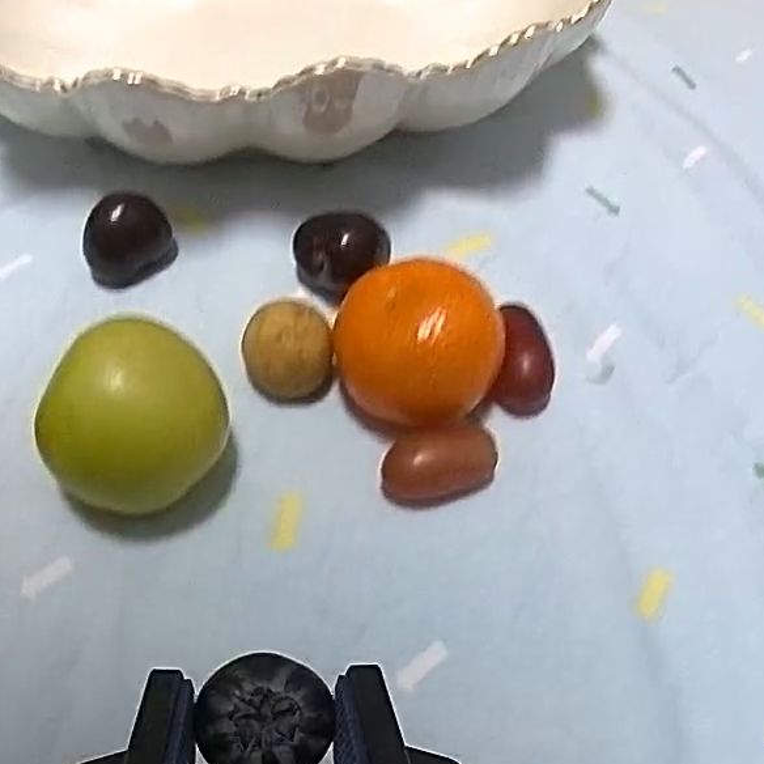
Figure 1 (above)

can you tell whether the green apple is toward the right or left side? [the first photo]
Left

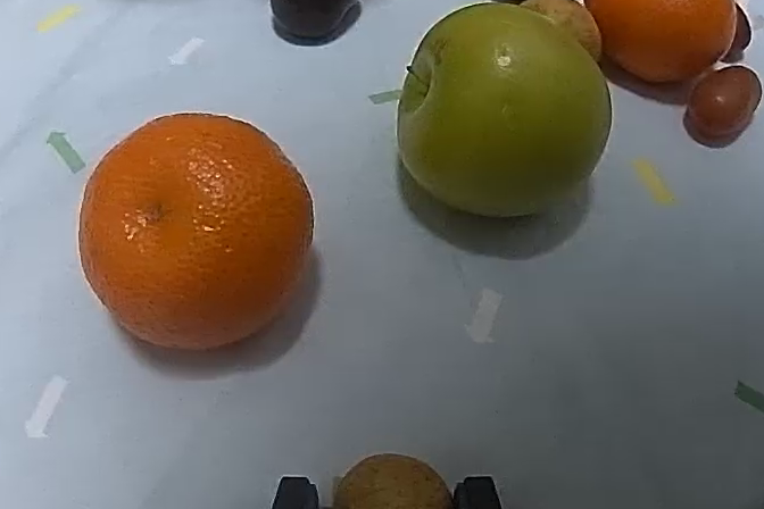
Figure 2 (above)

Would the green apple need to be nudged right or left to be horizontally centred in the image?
Left

